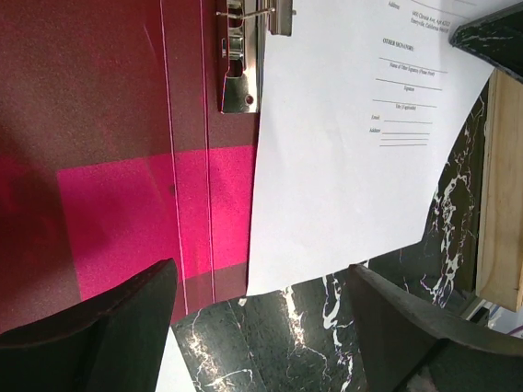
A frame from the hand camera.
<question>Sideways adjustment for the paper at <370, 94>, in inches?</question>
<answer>Roughly 2.8 in to the right for the paper at <370, 94>.</answer>
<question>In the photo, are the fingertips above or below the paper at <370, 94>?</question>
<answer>The fingertips appear below the paper at <370, 94> in the photo.</answer>
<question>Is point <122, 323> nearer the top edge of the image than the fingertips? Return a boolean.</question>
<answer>False.</answer>
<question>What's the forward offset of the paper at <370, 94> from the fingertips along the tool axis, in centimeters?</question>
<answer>About 14.2 cm.</answer>
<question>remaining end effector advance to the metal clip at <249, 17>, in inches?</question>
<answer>I'd say 3.9 in.</answer>
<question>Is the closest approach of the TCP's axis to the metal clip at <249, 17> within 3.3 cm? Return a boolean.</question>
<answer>false</answer>
